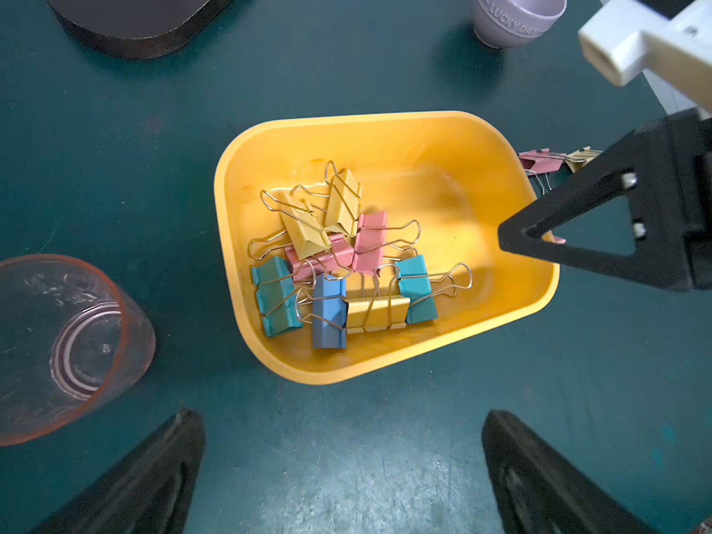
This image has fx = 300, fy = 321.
Q: what's the forward distance to the storage box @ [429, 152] from the fingertips along the gripper's pointing direction
A: 22.7 centimetres
Q: Where does the lilac bowl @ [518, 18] sit relative to the end effector, in its frame, along all three axes?
A: 19.8 centimetres right, then 16.1 centimetres up, then 35.3 centimetres forward
Q: Work out how far left or right the storage box is from the claw.
A: 8.0 centimetres right
